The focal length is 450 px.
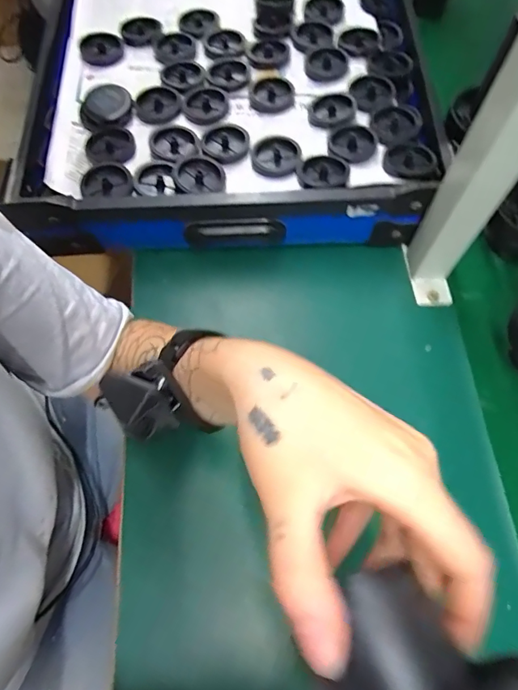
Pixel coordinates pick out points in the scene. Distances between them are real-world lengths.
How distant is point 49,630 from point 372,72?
2.243 ft

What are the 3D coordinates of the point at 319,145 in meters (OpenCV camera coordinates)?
(0.065, -0.214, 0.483)

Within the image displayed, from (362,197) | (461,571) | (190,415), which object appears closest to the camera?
(461,571)

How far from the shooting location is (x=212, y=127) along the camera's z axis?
1.629ft

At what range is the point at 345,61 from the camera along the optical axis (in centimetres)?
53.2

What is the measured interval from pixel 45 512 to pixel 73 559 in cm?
11.9

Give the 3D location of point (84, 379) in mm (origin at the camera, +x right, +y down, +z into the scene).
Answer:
(-136, 27, 351)

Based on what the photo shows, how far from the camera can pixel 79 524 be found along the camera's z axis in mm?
474

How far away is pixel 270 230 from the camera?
1.551ft

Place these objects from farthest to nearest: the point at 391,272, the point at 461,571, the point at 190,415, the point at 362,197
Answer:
1. the point at 391,272
2. the point at 362,197
3. the point at 190,415
4. the point at 461,571

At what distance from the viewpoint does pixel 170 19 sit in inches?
22.13

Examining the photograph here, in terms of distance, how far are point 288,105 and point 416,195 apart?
195mm

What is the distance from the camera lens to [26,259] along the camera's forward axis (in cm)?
29.8

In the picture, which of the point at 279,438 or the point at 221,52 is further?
the point at 221,52

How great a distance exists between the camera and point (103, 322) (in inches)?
13.71

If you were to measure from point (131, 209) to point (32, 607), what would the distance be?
0.35 metres

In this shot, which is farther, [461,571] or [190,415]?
[190,415]

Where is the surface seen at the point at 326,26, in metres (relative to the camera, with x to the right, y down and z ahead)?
(0.084, -0.395, 0.559)

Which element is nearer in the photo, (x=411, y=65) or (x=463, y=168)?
(x=463, y=168)

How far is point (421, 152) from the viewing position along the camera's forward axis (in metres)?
0.47

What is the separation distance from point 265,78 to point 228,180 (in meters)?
0.16

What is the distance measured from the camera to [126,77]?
0.53 metres
